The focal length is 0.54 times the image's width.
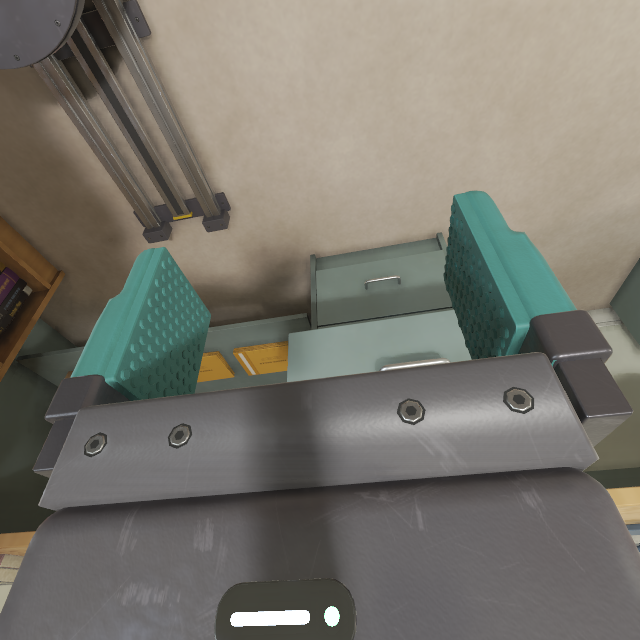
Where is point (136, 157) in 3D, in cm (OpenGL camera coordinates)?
(-50.8, 45.0, -98.5)

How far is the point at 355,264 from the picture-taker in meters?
1.172

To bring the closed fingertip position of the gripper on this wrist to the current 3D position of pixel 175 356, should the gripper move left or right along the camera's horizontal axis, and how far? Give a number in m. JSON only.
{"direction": "left", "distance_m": 0.045}

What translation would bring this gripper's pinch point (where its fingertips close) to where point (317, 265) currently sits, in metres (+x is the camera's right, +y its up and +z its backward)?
(-0.006, 0.173, -1.131)

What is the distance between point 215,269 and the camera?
131.7cm

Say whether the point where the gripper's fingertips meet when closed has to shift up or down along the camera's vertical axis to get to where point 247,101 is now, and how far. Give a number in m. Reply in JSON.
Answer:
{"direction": "up", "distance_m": 0.523}

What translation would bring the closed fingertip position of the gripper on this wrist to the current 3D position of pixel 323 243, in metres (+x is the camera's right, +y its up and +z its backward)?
(0.015, 0.246, -1.107)

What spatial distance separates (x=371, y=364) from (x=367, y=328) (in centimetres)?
7.4

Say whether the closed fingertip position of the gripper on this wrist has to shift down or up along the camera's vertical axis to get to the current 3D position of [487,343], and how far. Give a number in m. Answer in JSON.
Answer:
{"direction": "down", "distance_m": 0.027}

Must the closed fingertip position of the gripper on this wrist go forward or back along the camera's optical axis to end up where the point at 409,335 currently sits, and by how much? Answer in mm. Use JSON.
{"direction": "forward", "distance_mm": 475}

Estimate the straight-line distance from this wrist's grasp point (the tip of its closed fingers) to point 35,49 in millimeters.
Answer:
797

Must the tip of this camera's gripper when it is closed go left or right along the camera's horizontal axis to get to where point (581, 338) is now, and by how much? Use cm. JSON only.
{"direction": "right", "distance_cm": 5.4}

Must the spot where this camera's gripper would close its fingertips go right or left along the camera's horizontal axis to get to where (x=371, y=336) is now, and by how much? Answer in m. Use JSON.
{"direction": "right", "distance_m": 0.092}

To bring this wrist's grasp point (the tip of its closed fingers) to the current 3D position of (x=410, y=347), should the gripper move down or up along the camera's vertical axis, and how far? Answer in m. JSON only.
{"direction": "down", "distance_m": 0.066}

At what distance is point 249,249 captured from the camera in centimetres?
124.8

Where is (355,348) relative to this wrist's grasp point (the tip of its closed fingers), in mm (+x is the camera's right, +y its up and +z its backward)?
(63, -70, -481)

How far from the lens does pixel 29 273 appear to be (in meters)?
1.173

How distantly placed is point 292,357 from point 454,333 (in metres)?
0.277

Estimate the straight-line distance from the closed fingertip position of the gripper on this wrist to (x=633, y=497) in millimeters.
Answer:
824

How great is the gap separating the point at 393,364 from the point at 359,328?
11.7 cm
